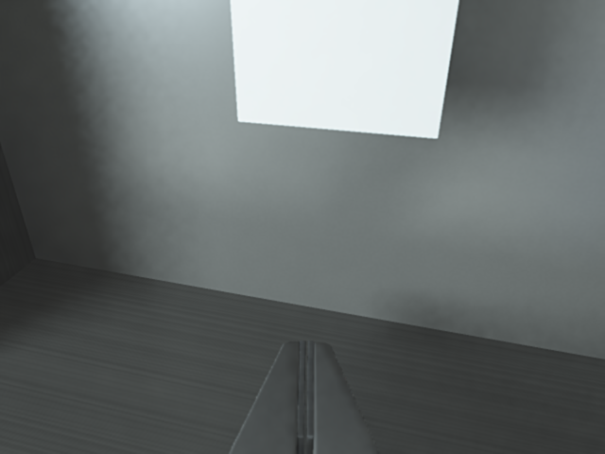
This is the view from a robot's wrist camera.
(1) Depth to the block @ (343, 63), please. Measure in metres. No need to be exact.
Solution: 0.09 metres
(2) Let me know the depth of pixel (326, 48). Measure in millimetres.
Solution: 86 millimetres
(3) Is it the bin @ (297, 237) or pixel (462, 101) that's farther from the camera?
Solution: The bin @ (297, 237)
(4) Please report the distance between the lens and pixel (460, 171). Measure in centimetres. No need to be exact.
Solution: 13 centimetres
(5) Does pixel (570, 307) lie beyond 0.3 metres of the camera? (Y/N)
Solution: N
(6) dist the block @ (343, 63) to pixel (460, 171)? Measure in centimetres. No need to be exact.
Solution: 6 centimetres
